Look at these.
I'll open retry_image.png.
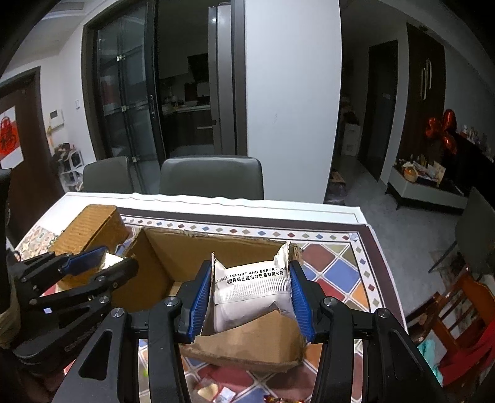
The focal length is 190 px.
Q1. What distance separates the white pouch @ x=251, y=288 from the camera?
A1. ~89 mm

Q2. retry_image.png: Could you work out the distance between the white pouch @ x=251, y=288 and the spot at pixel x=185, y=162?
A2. ~605 mm

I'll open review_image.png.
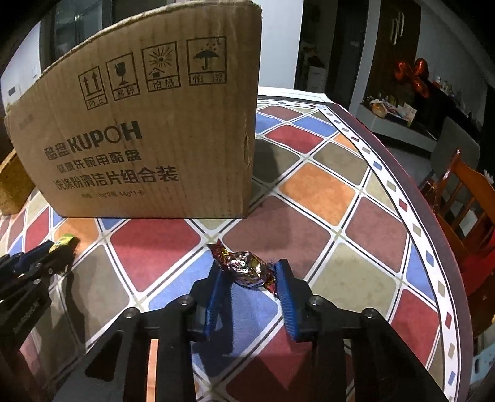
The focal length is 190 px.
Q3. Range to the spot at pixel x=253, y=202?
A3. ~170 mm

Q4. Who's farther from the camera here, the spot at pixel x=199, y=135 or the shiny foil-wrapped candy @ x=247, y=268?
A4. the shiny foil-wrapped candy @ x=247, y=268

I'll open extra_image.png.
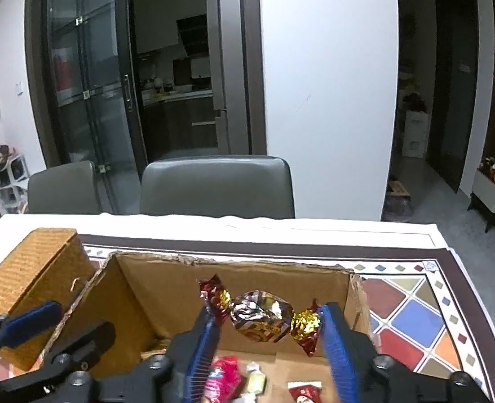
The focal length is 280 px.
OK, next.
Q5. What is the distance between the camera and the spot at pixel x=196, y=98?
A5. ~3134 mm

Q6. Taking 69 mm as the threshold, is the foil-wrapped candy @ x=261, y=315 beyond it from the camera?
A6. yes

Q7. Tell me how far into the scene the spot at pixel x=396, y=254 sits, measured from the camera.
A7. ~432 mm

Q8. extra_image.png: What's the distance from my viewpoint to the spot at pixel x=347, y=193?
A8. ~1304 mm

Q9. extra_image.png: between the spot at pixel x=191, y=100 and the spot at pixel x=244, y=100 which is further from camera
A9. the spot at pixel x=191, y=100

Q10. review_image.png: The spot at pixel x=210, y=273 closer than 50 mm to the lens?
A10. no

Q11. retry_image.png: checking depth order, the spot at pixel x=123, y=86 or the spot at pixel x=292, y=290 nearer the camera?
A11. the spot at pixel x=292, y=290

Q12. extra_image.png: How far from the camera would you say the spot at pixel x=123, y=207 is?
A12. ~1793 mm

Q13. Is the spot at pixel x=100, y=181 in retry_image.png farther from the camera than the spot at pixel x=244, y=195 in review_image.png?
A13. yes

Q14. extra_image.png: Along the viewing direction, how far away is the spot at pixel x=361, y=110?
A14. ~1106 mm

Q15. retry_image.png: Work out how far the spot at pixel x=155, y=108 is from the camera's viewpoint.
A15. ~1192 mm

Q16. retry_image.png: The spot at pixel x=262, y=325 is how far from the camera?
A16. ~275 mm

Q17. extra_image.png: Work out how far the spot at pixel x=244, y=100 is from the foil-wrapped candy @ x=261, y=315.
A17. ~1327 mm

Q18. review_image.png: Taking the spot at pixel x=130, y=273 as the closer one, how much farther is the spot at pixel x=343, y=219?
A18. ~42 mm

